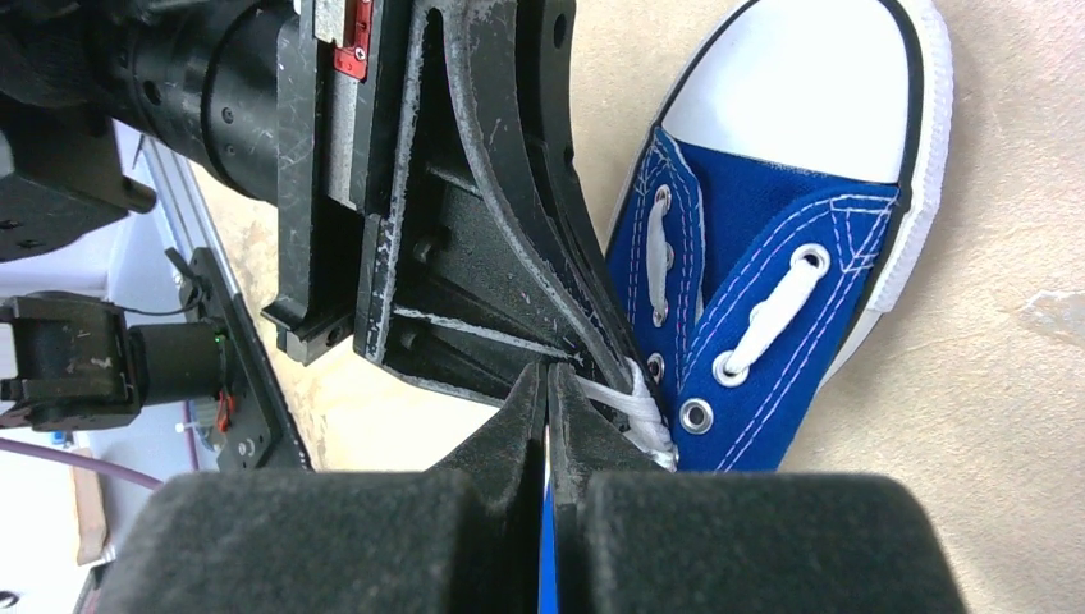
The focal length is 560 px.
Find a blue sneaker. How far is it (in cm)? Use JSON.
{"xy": [774, 218], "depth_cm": 14.1}
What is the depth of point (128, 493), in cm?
66.8
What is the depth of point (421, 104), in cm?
11.2
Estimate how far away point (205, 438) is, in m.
0.48
